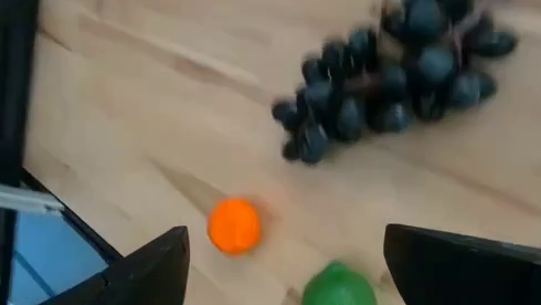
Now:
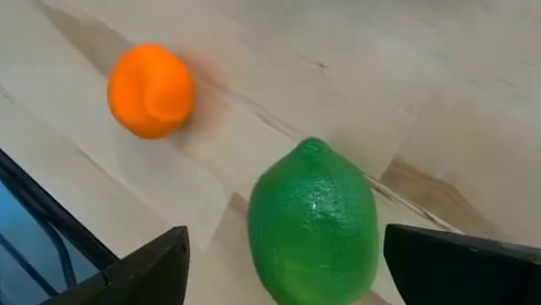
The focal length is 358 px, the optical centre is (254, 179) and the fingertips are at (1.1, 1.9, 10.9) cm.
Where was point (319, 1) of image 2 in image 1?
[337, 177]
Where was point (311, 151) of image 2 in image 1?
[337, 271]
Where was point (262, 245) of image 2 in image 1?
out of view
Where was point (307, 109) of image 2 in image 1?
[332, 239]
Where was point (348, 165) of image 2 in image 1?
[359, 278]
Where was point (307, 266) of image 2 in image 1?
out of view
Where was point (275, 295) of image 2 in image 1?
out of view
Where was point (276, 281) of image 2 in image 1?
out of view
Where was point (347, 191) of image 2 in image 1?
[359, 294]
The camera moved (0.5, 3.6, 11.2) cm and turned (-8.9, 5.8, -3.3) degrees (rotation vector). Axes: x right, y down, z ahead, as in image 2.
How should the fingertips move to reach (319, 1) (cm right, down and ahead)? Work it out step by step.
In image 1: (337, 177)
Lens distortion: small
Corrected for the turn = (337, 177) rotated by (8.9, -5.8, 3.3) degrees = (302, 125)
Parallax in y = 125 - 1 = 124 px
Pixels from centre = 125 - 179 = -54 px
Depth = (focal length × move down - pixels from centre × move ahead) / parallax = (358 × 3.6 - (-54) × 11.2) / 124 = (1288.8 - (-604.8)) / 124 = 1893.6 / 124 = 15.3 cm
Right of the camera = (x - centre x) × depth / focal length = (319 - 254) × 15.3 / 358 = 2.8 cm
Down from the camera = (y - centre y) × depth / focal length = (1 - 179) × 15.3 / 358 = -7.6 cm
Offset = (right, down, depth) - fingertips = (2.8, -7.6, 15.3) - (1.1, 1.9, 10.9) = (1.7, -9.5, 4.4) cm
Is that point where the fingertips would close? no
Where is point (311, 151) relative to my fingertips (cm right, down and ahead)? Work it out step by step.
In image 1: (337, 271)
Lens distortion: small
Corrected for the turn = (337, 271) rotated by (8.9, -5.8, 3.3) degrees = (294, 216)
Parallax in y = 216 - 151 = 65 px
Pixels from centre = 216 - 179 = 37 px
Depth = (focal length × move down - pixels from centre × move ahead) / parallax = (358 × 3.6 - 37 × 11.2) / 65 = (1288.8 - 414.4) / 65 = 874.4 / 65 = 13.5 cm
Right of the camera = (x - centre x) × depth / focal length = (311 - 254) × 13.5 / 358 = 2.1 cm
Down from the camera = (y - centre y) × depth / focal length = (151 - 179) × 13.5 / 358 = -1.1 cm
Offset = (right, down, depth) - fingertips = (2.1, -1.1, 13.5) - (1.1, 1.9, 10.9) = (1.0, -3.0, 2.6) cm
Is that point where the fingertips would close? no
